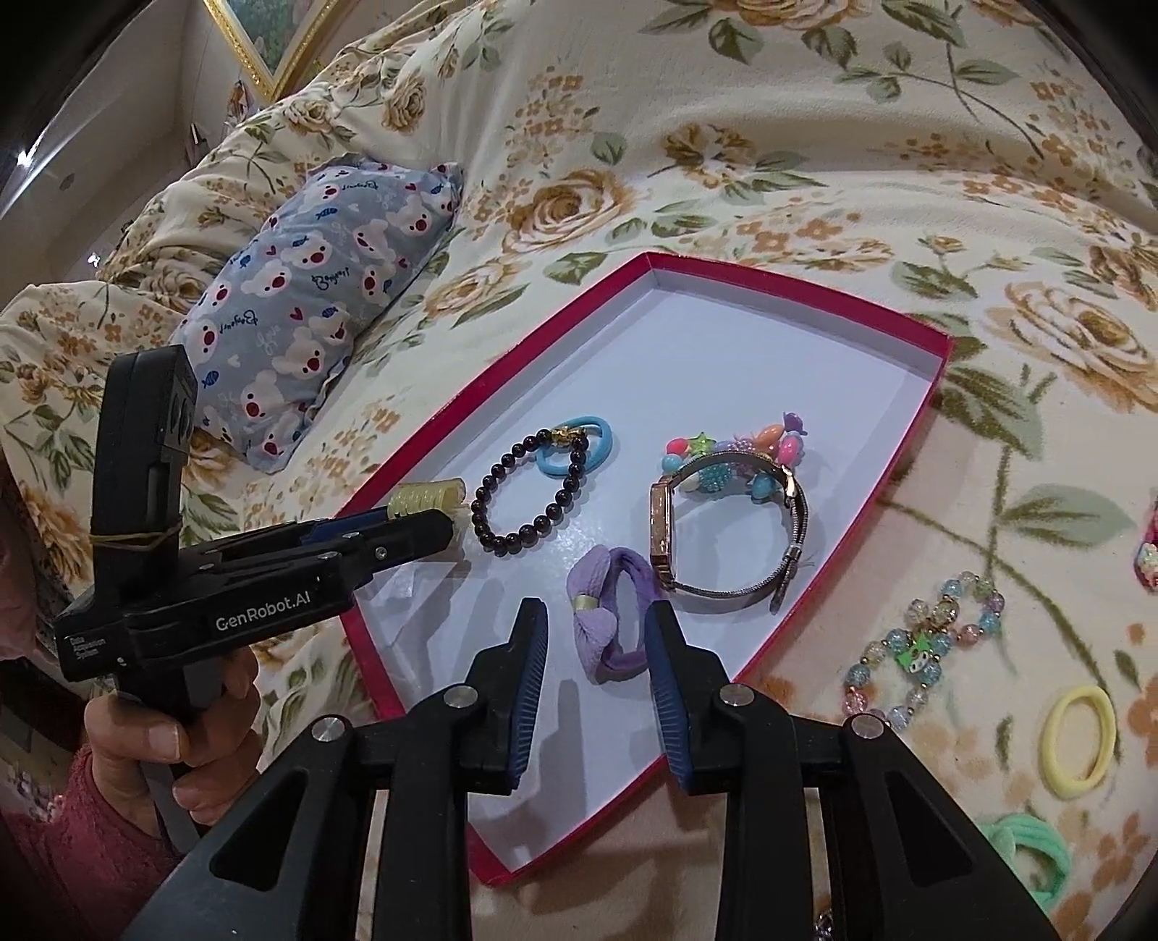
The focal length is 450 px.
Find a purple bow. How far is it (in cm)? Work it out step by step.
Location: (593, 580)
Opposite edges: (607, 548), (628, 678)
Apparent span = sqrt((628 - 607)**2 + (678 - 548)**2) = 132 px
Real span ~ 4.9 cm
Depth = focal length * real span / apparent span = 450 * 4.9 / 132 = 16.7 cm
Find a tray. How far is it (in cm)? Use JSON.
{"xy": [673, 347], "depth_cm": 24.9}
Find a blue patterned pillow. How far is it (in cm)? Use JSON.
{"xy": [279, 321], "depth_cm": 44.3}
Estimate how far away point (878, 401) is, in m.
0.175
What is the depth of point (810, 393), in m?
0.192
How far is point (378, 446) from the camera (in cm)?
36.1
